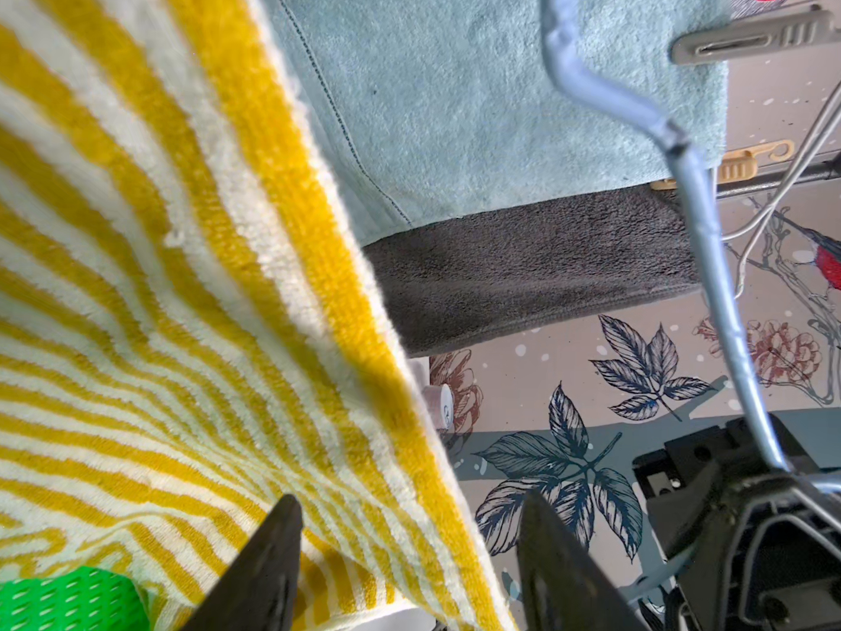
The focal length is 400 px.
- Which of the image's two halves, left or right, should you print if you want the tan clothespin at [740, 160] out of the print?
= left
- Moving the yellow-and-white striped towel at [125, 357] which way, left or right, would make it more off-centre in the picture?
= left
